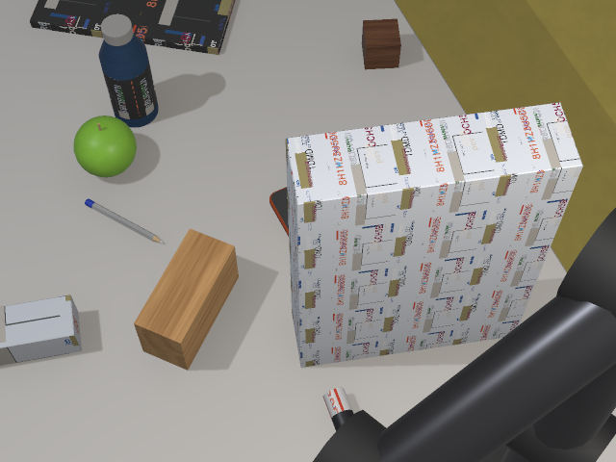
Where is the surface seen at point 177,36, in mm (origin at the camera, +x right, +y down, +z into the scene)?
(-148, -221, 1181)

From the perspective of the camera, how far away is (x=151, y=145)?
44.00 inches

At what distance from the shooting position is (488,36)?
214.8cm

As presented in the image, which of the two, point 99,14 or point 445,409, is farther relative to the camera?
point 99,14

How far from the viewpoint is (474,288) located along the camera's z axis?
89.7 centimetres

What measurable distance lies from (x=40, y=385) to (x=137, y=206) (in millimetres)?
211

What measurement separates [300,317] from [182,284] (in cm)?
13.3

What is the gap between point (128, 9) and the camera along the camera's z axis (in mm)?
1201

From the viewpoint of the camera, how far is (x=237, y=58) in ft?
3.865

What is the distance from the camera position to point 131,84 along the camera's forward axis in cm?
106.6

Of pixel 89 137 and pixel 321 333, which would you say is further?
pixel 89 137

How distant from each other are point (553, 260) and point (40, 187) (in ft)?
1.755

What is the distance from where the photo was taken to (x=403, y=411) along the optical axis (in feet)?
3.166

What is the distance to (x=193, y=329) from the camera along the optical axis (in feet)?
3.137

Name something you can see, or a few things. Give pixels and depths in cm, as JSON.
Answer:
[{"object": "block", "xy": [188, 298], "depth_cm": 95.5}, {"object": "box", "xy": [423, 229], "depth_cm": 79.3}]

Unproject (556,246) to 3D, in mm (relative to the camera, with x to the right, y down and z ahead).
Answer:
(453, 29, 1895)

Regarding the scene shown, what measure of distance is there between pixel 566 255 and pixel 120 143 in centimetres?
106.7
